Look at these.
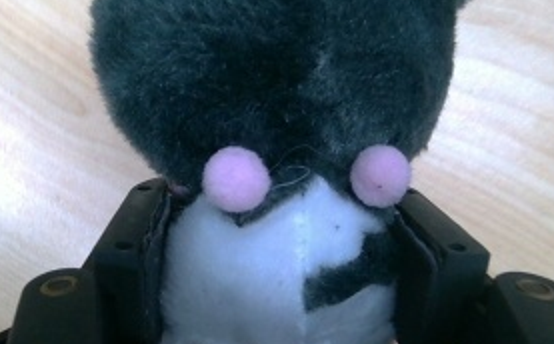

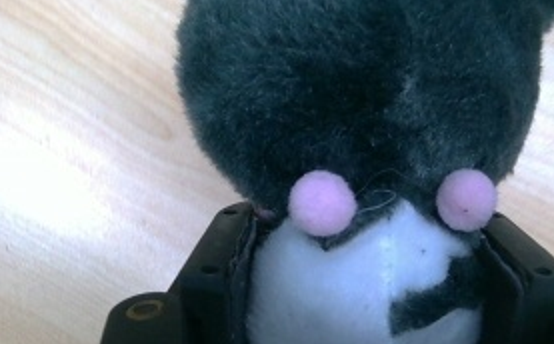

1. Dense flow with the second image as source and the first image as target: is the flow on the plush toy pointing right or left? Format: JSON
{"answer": "left"}
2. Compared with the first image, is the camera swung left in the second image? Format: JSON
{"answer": "yes"}
